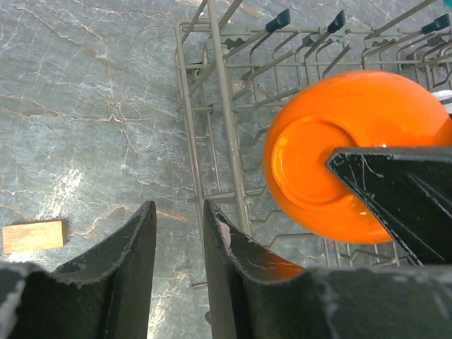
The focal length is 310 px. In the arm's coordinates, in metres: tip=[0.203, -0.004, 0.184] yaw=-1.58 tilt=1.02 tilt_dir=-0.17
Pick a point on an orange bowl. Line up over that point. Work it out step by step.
Orange bowl: pixel (366, 109)
Where the gripper would land: (137, 208)
Gap right in the picture ~ 0.100 m
Gap up in the picture ~ 0.052 m
Picture right, in the arm's axes = (cos(yaw), sin(yaw)) = (cos(-1.58), sin(-1.58)) = (-0.009, -1.000)
Picture up, in the arm's axes = (-sin(yaw), cos(yaw)) = (1.000, -0.009)
Move = gap right * picture right + gap up * picture up = 0.100 * (-0.009, -1.000) + 0.052 * (1.000, -0.009) = (0.051, -0.100) m
Goal = tip + move = (0.203, -0.004) + (0.051, -0.100) = (0.254, -0.104) m
Distance to move = sqrt(0.051**2 + (-0.100)**2) = 0.112 m
Lined up before the move (within 0.02 m)? 0.112 >= 0.02, so no
